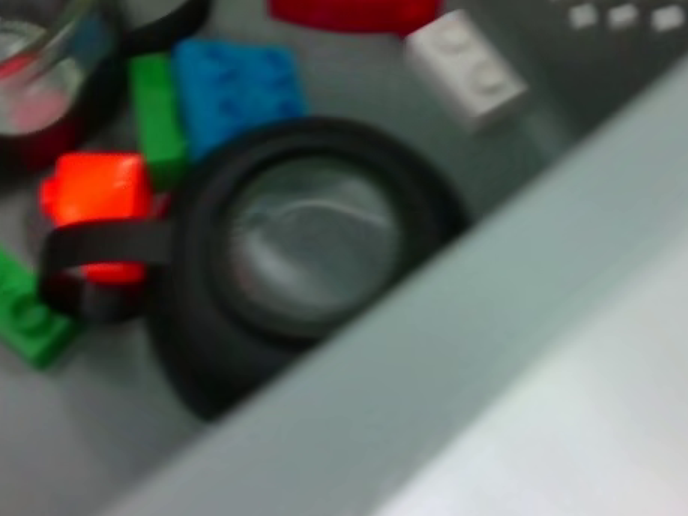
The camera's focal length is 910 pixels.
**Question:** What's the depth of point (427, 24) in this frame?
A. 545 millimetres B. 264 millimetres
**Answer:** B

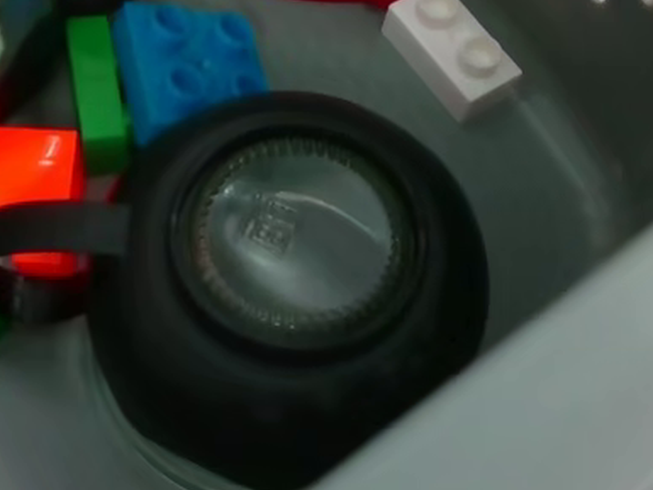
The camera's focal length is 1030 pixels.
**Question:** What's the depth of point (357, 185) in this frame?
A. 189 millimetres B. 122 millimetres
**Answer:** A

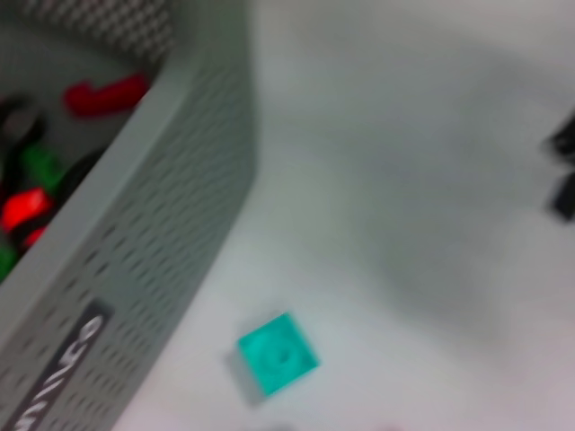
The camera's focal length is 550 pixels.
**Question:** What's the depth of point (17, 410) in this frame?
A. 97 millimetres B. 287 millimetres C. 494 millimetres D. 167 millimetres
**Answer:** D

